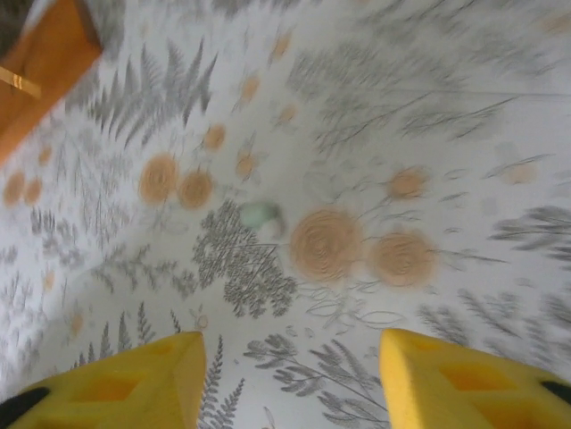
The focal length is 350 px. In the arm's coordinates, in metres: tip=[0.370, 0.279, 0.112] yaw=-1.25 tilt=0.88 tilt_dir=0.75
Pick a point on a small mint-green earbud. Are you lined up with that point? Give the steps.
Small mint-green earbud: pixel (261, 215)
Spot straight below the gripper: (375, 341)
Offset right in the picture: about -0.058 m
Offset up in the picture: about 0.072 m
Picture right, in the arm's axes = (cos(yaw), sin(yaw)) = (cos(-1.25), sin(-1.25)) = (0.315, -0.949)
Picture up, in the arm's axes = (-sin(yaw), cos(yaw)) = (0.949, 0.315)
Move = offset right * picture right + offset up * picture up = -0.058 * (0.315, -0.949) + 0.072 * (0.949, 0.315) = (0.050, 0.078) m
Target = tip + move = (0.370, 0.279) + (0.050, 0.078) = (0.420, 0.357) m
Distance to move = sqrt(0.050^2 + 0.078^2) = 0.093 m
Lined up (within 0.02 m)? 0.093 >= 0.02, so no
